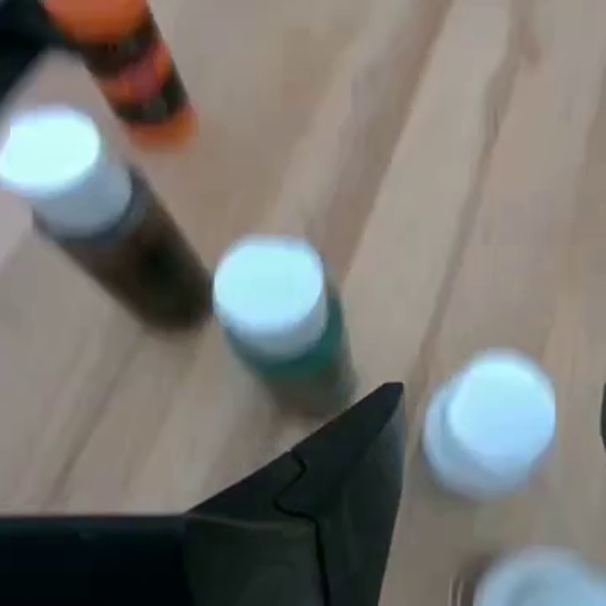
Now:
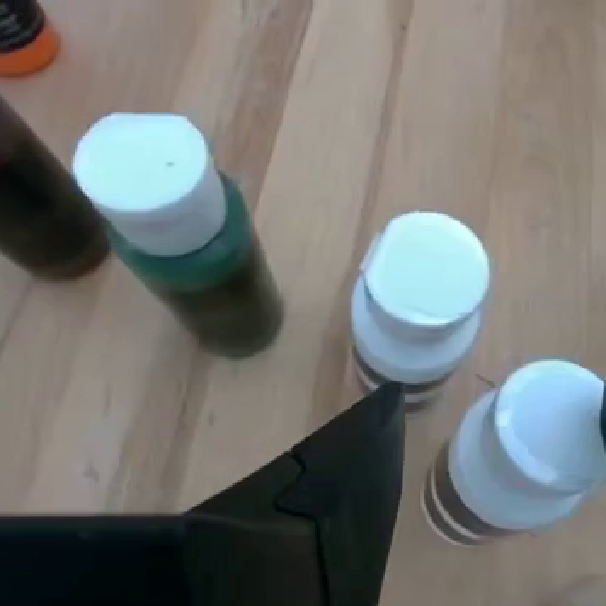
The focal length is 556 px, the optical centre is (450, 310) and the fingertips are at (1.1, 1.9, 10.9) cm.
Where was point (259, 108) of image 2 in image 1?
[355, 194]
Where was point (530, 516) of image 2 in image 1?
out of view
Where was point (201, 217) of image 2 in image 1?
[308, 331]
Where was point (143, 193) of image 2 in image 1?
[268, 312]
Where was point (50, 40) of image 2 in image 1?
[188, 119]
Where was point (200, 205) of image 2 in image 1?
[309, 322]
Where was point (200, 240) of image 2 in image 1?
[303, 349]
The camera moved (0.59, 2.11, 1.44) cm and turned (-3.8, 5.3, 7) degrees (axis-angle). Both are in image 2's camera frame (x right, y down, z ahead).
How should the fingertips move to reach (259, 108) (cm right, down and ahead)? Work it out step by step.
In image 1: (355, 194)
Lens distortion: small
With the camera's turn undone = (355, 194) rotated by (3.8, -5.3, -7) degrees = (283, 168)
Shift in y = 168 - 108 = 60 px
Pixels from centre = 168 - 310 = -142 px
Depth = (focal length × move down - pixels from centre × move ahead) / shift = (556 × 2.11 - (-142) × 1.44) / 60 = (1173.16 - (-204.48)) / 60 = 1377.64 / 60 = 23.0 cm
Right of the camera = (x - centre x) × depth / focal length = (259 - 450) × 23.0 / 556 = -7.9 cm
Down from the camera = (y - centre y) × depth / focal length = (108 - 310) × 23.0 / 556 = -8.4 cm
From the fingertips = (right, down, depth) - fingertips = (-7.9, -8.4, 23.0) - (1.1, 1.9, 10.9) = (-9.0, -10.3, 12.1) cm
Would closing now pinch that exact spot? no
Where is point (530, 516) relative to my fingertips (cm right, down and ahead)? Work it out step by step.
In image 1: out of view, so can't triangulate
Estimated depth ≈ 10.8 cm
Right of the camera = (x - centre x) × depth / focal length = (530 - 450) × 10.8 / 556 = 1.6 cm
Down from the camera = (y - centre y) × depth / focal length = (516 - 310) × 10.8 / 556 = 4.0 cm
From the fingertips = (right, down, depth) - fingertips = (1.6, 4.0, 10.8) - (1.1, 1.9, 10.9) = (0.5, 2.1, -0.1) cm
Would closing now pinch that exact spot? no
